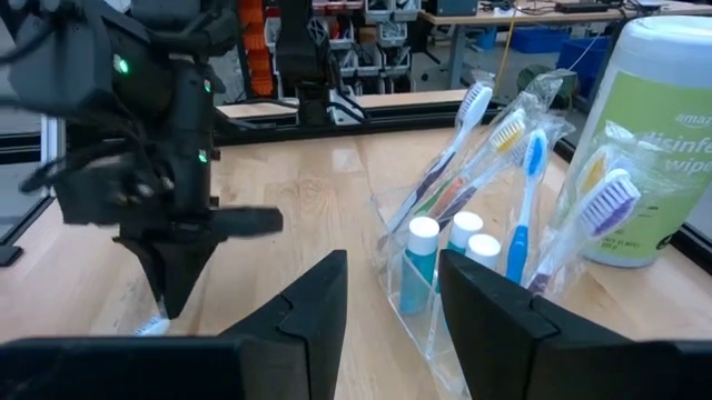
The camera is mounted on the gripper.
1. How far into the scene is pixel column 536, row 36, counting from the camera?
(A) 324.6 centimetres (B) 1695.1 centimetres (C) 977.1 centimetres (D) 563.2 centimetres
A
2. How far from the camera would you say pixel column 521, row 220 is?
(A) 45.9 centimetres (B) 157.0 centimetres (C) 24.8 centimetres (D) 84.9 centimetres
C
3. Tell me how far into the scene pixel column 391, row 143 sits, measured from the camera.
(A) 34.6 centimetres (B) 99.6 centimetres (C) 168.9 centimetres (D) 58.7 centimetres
D
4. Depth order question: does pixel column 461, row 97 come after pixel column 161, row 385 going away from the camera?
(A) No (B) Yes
B
